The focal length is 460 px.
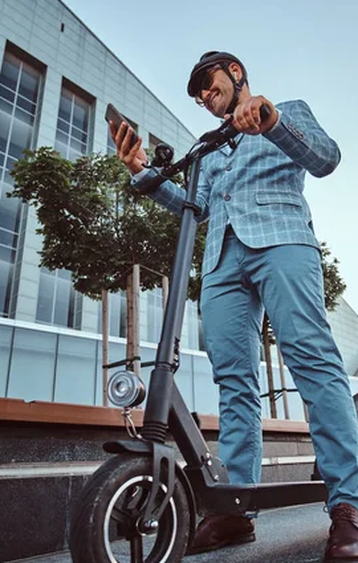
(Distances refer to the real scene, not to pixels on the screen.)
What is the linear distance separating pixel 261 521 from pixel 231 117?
7.58 ft

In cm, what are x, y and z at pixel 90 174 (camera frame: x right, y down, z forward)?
(-128, -156, 688)

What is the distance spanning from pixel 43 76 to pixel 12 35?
79.4 inches

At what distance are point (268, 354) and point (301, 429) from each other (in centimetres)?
410

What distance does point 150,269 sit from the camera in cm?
678

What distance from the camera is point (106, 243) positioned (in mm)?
6694

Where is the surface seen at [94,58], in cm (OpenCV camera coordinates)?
(-454, -1211, 2615)

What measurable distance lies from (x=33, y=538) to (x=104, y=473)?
3.65ft

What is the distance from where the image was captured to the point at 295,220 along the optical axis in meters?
1.88

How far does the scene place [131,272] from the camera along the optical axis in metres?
6.60

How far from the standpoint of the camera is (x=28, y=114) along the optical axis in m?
21.9

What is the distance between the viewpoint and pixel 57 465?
2.12 m

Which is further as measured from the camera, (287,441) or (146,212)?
(146,212)

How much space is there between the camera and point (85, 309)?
1873 cm

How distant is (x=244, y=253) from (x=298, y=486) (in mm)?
948

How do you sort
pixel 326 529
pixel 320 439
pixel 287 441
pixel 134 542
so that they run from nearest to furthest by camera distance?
pixel 134 542 < pixel 320 439 < pixel 326 529 < pixel 287 441

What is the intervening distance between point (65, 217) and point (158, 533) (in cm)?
601

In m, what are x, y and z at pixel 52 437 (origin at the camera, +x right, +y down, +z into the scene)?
(-0.60, 0.75, 2.17)

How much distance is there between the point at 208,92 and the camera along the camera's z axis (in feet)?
6.47

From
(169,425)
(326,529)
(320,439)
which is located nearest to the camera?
(169,425)

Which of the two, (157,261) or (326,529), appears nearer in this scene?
(326,529)

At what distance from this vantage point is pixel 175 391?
1.37 metres
